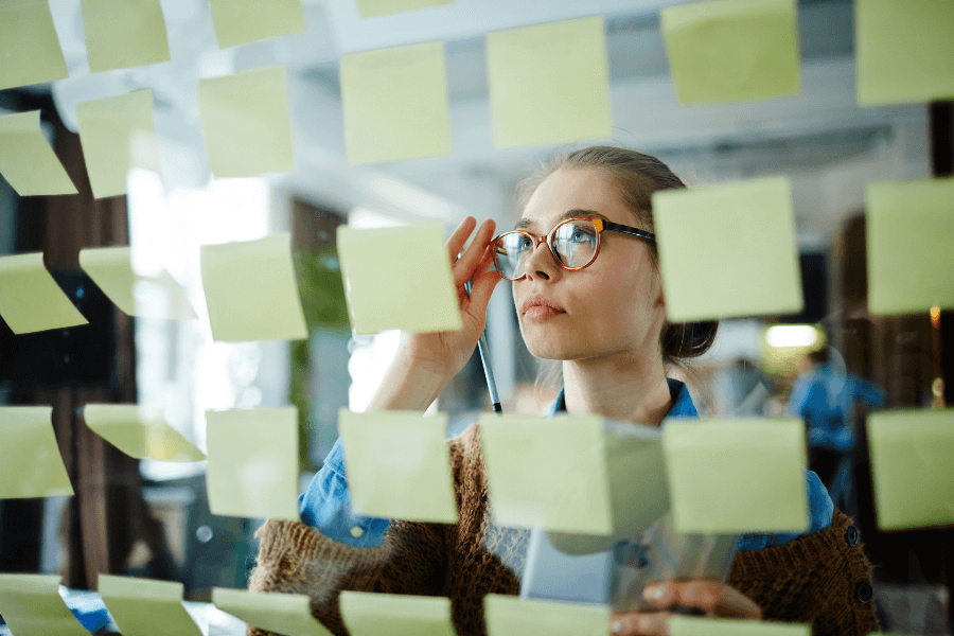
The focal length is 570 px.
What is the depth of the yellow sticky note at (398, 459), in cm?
43.5
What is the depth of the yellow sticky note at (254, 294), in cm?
46.8
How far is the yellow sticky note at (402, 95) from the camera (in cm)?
42.5
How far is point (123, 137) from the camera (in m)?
0.513
